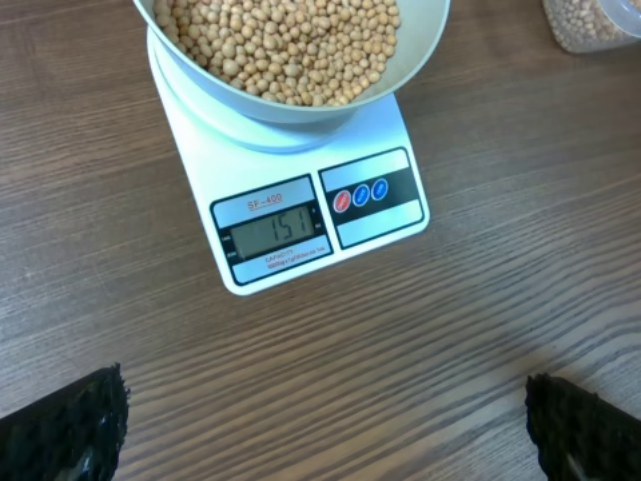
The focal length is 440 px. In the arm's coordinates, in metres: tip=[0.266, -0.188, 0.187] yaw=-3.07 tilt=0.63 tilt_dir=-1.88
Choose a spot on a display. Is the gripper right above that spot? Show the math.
Display: at (277, 231)
Spot straight below the gripper: (257, 327)
Offset right in the picture: about 0.009 m
Offset up in the picture: about 0.062 m
Picture right, in the arm's axes = (cos(yaw), sin(yaw)) = (cos(-3.07), sin(-3.07)) = (-0.997, -0.072)
Picture up, in the arm's axes = (-sin(yaw), cos(yaw)) = (0.072, -0.997)
Move = offset right * picture right + offset up * picture up = 0.009 * (-0.997, -0.072) + 0.062 * (0.072, -0.997) = (-0.005, -0.062) m
Target = tip + move = (0.266, -0.188) + (-0.005, -0.062) = (0.261, -0.250) m
Length of the move = sqrt((-0.005)^2 + (-0.062)^2) = 0.062 m
Lined up (within 0.02 m)? 0.062 >= 0.02, so no
